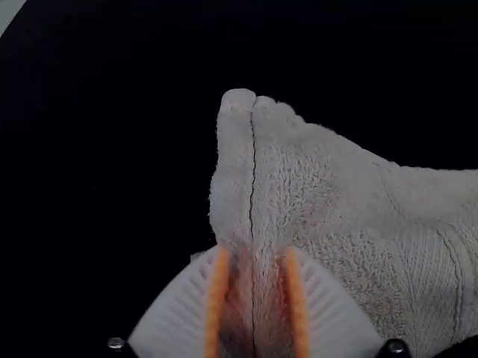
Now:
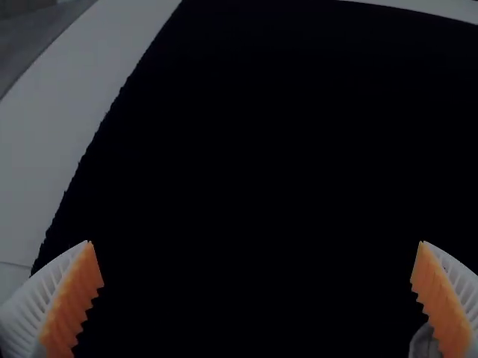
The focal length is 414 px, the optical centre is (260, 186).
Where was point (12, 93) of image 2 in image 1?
out of view
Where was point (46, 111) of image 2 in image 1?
out of view
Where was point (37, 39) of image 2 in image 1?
out of view
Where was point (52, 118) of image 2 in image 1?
out of view
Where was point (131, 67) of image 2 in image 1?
out of view
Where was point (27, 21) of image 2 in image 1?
out of view
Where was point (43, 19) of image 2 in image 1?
out of view
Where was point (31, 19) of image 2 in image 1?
out of view
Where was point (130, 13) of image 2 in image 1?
out of view
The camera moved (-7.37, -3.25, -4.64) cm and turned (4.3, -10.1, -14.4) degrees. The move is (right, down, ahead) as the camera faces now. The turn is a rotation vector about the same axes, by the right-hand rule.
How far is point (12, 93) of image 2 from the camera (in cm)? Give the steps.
In image 1: out of view, so can't triangulate
Depth by eye: about 44.8 cm
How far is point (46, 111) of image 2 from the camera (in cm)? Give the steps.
In image 1: out of view, so can't triangulate
Depth by eye: about 40.7 cm
